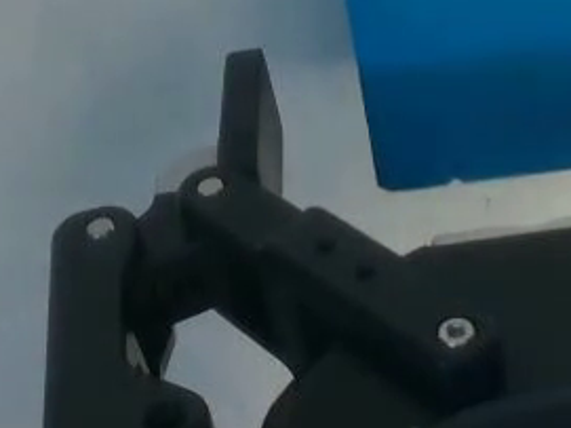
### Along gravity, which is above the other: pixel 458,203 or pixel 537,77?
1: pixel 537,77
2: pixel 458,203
1

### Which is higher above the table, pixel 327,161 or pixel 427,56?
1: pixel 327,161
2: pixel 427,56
2

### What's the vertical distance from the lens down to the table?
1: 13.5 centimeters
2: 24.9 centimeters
2

